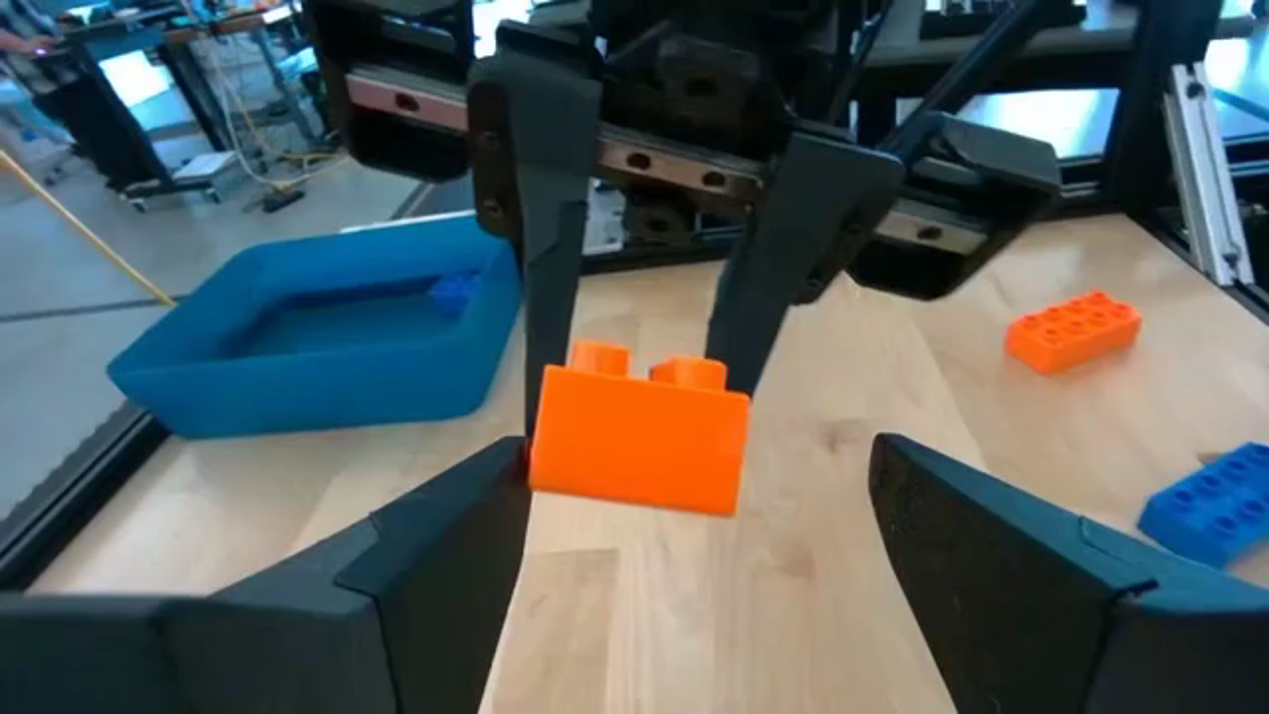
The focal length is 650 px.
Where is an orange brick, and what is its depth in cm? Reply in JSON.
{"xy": [1085, 328], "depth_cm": 36.2}
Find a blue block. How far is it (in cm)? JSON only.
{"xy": [1204, 516], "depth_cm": 26.1}
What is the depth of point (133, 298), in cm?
283.0
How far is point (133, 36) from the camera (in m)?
3.65
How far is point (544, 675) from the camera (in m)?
0.28
